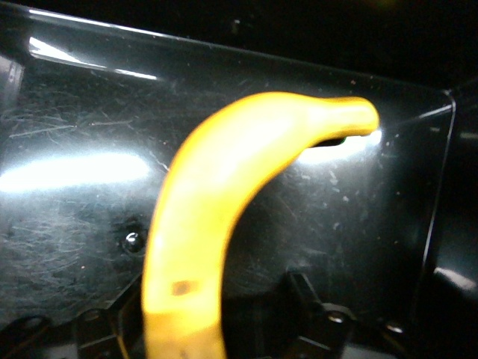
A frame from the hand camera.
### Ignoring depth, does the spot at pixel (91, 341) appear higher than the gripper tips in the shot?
No.

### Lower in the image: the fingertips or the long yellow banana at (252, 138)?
The fingertips.

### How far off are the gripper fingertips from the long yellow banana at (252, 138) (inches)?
3.7 in.

